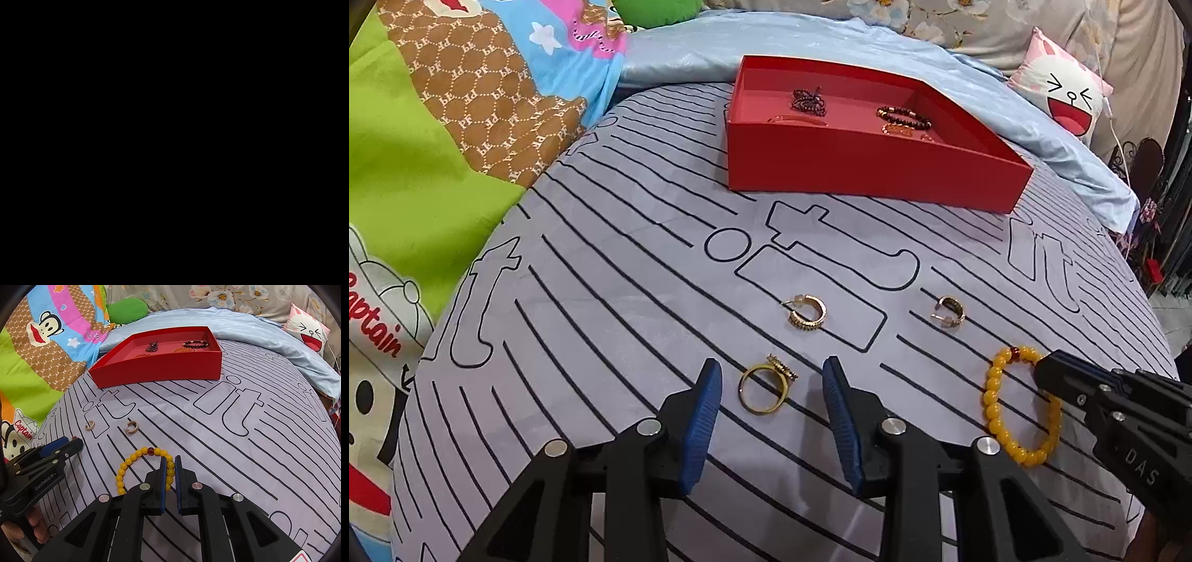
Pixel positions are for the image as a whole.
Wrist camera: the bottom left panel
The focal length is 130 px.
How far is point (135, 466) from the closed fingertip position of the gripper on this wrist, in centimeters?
4.0

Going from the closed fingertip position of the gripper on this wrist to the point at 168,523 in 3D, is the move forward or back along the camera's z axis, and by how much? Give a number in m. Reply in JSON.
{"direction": "back", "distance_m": 0.034}

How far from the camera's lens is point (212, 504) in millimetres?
60

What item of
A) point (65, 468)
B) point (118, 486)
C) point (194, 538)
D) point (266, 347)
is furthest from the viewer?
point (266, 347)

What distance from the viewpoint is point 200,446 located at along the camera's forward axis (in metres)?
0.135

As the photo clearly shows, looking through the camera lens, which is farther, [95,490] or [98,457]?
[98,457]

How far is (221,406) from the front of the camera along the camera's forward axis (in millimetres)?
163

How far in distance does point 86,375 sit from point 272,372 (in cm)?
48.3

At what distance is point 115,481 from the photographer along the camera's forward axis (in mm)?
126

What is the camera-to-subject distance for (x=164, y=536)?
8.7 centimetres

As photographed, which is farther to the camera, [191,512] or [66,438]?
[66,438]

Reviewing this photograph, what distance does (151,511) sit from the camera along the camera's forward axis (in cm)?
6.5

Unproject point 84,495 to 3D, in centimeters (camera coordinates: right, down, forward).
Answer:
(-10.3, 8.0, 11.6)

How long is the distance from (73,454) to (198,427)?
162 millimetres

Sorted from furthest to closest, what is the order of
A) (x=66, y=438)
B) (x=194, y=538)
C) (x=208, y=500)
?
(x=66, y=438)
(x=194, y=538)
(x=208, y=500)

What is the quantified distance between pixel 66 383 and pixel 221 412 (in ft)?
1.491

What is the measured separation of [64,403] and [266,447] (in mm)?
405

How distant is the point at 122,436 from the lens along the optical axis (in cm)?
16.0

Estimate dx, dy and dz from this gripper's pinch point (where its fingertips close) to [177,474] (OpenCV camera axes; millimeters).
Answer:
(3, -3, -37)

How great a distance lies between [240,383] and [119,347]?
308 mm

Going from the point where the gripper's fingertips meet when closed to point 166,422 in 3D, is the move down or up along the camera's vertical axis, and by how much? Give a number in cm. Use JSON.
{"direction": "up", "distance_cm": 4.4}

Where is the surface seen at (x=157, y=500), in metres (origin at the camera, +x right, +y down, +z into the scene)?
(-0.008, 0.043, 0.070)

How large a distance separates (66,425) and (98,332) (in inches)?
22.35

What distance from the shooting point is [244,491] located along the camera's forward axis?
99 mm

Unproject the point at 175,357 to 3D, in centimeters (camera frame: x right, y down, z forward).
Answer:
(0.6, -10.3, 17.2)

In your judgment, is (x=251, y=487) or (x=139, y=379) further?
(x=139, y=379)

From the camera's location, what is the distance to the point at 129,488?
12.0 centimetres
